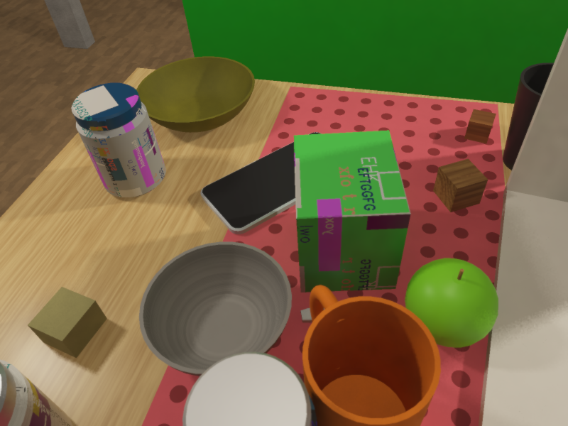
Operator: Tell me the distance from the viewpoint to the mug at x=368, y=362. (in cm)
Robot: 33.0
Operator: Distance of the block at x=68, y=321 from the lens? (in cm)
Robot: 36.6
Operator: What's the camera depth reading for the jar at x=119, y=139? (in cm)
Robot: 44.0
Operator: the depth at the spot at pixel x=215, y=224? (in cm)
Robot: 46.5
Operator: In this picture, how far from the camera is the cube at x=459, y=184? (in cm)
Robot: 43.6
